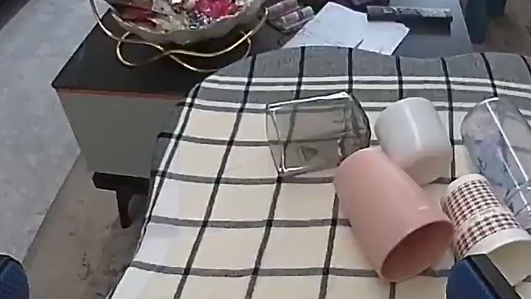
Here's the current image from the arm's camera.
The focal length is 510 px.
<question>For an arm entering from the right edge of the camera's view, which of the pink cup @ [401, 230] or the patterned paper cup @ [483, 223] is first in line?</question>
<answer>the patterned paper cup</answer>
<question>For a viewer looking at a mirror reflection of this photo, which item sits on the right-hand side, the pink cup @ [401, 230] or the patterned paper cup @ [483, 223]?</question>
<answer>the pink cup</answer>
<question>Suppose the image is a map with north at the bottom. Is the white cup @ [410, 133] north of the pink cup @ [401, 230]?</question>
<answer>no</answer>
